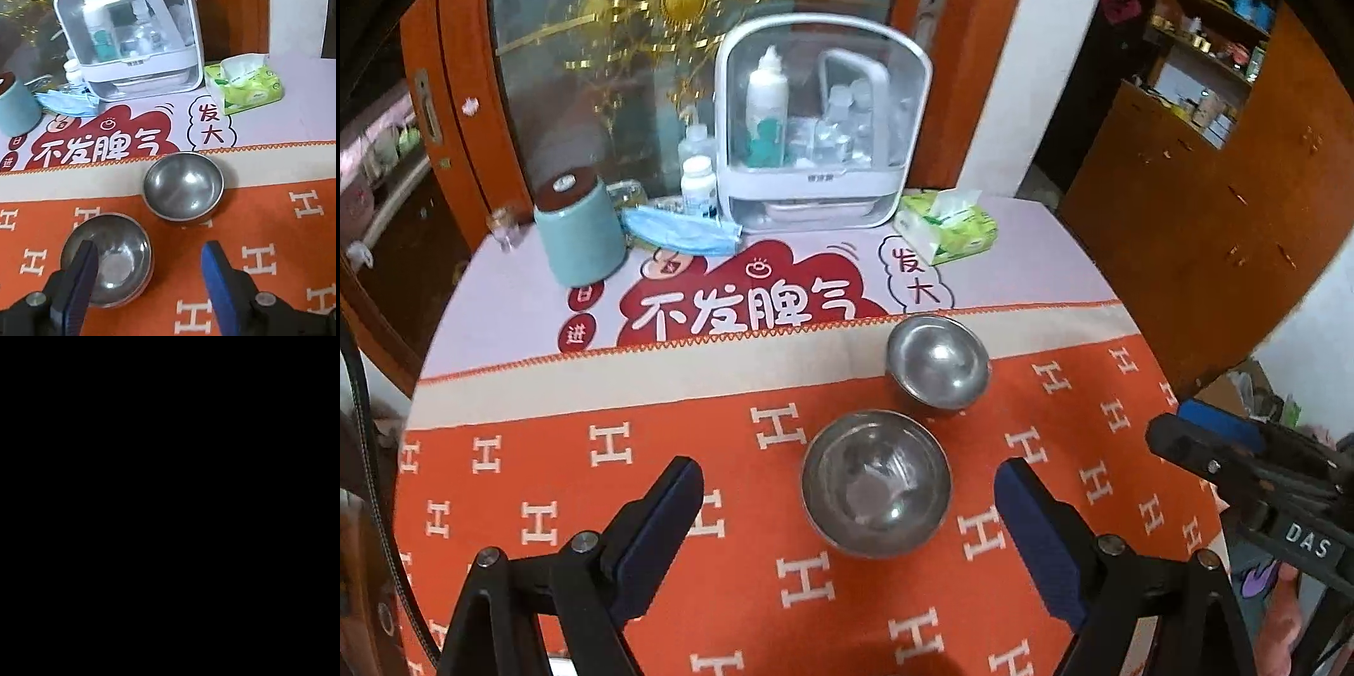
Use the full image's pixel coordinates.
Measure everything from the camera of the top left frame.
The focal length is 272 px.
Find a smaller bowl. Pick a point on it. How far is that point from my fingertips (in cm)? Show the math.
Where the fingertips would meet: at (152, 250), depth ≈ 12.9 cm
Smaller bowl: at (183, 185), depth ≈ 38.9 cm
Ahead = object depth - fingertip depth = 38.9 - 12.9 = 26.0 cm
Right of the fingertips ≈ 4.8 cm
Down from the fingertips ≈ -2.2 cm
Total distance = √(ahead² + right² + down²) = √(26.0² + 4.8² + (-2.2)²) = 26.5 cm
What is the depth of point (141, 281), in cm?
29.1
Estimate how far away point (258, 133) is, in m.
0.456
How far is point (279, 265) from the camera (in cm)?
32.1
